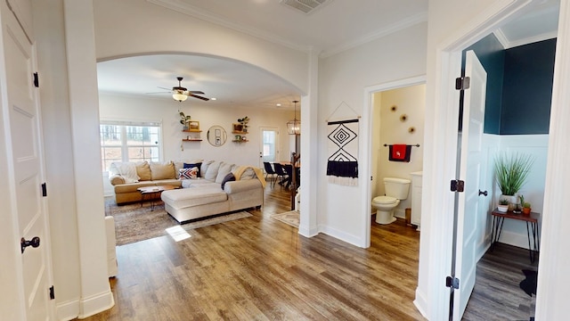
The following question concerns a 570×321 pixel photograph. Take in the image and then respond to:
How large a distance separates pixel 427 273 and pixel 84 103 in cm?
299

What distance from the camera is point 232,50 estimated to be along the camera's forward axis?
112 inches

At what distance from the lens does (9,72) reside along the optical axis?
1.14m

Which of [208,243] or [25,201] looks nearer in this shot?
[25,201]

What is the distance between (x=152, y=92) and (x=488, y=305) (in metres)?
7.08

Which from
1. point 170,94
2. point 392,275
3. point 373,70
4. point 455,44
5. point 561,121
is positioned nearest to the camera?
point 561,121

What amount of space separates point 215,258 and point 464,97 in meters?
2.92

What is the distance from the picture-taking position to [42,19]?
1.79m

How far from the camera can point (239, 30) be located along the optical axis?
2.88 m

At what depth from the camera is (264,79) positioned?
514 cm

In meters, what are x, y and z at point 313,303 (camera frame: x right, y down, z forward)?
(0.24, 1.23, 2.15)

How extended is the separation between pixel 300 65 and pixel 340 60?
56 centimetres

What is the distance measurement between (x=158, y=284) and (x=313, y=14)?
3129 mm

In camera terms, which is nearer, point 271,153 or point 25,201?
point 25,201

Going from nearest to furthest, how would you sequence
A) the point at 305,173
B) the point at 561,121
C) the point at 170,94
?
the point at 561,121 → the point at 305,173 → the point at 170,94

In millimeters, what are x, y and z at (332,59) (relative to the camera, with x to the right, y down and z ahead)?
(685, -1454, 3613)

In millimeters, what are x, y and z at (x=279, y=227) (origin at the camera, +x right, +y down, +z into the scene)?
(-94, 1093, 4082)

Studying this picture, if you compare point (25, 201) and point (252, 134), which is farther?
point (252, 134)

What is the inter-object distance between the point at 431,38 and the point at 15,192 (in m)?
2.68

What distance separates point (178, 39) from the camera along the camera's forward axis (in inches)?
97.6

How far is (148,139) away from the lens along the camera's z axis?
6.98 meters

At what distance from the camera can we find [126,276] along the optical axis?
8.46ft

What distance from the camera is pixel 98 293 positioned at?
2.06 metres
